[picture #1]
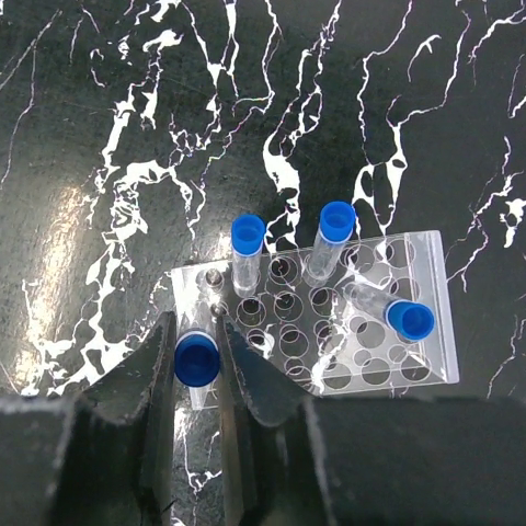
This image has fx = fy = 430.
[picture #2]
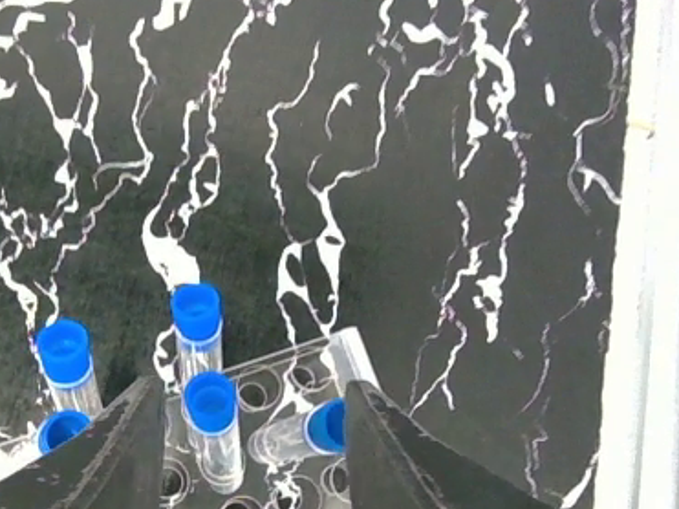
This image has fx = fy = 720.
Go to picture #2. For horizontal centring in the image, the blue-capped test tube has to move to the right.
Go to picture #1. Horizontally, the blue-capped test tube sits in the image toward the right.
